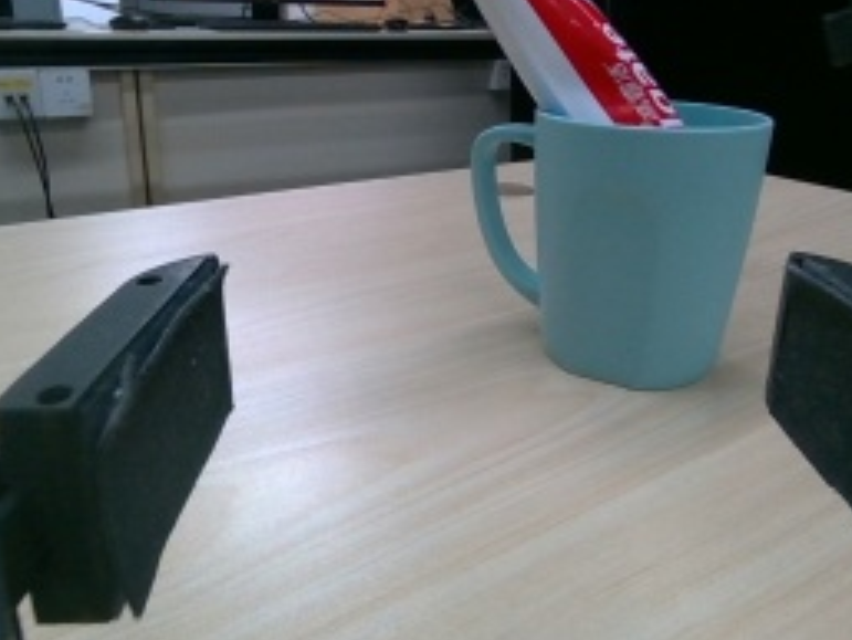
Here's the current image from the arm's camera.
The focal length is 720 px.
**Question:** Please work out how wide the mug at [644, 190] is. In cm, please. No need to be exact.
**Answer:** approx. 10 centimetres

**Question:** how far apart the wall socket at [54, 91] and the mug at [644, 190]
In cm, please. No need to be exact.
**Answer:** approx. 131 centimetres

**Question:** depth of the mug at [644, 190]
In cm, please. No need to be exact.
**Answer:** approx. 25 centimetres

